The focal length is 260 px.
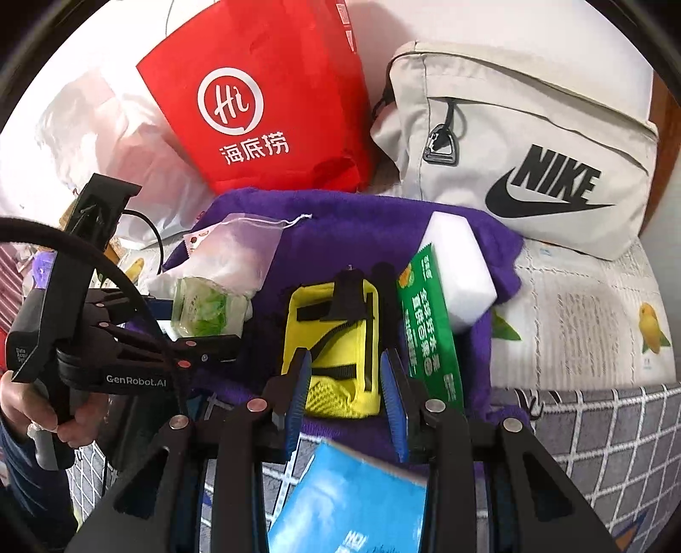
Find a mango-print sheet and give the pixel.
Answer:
(596, 323)

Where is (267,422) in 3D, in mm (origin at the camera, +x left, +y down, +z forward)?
(25, 42, 72)

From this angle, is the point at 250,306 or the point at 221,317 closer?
the point at 221,317

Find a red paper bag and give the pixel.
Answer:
(263, 106)

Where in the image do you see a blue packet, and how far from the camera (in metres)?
(353, 501), 0.098 metres

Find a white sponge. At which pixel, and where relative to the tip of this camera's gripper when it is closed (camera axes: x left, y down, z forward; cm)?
[460, 271], offset (-7.3, -4.8, 2.9)

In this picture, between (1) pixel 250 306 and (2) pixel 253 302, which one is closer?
(1) pixel 250 306

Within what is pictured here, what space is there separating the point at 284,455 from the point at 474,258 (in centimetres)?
15.8

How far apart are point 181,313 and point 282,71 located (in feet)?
0.748

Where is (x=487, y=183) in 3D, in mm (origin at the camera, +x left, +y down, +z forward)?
(-124, -93, 192)

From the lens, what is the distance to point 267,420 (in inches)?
2.87

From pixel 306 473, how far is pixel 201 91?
0.347m

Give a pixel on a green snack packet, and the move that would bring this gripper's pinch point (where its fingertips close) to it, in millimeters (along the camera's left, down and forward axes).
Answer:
[430, 336], offset (-53, -6, 32)

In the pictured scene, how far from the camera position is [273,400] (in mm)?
80

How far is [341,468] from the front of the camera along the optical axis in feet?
0.363

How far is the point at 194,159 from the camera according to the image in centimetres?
28.2

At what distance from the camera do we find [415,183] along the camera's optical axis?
237 mm

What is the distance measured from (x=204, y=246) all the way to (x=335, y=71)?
0.728ft

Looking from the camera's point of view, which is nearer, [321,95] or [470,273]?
[470,273]

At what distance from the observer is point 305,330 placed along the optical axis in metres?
0.201

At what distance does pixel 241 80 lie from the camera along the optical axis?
17.8 centimetres

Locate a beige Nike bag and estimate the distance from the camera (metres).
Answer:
[532,140], 0.151 metres

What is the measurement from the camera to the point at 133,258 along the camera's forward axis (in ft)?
1.213
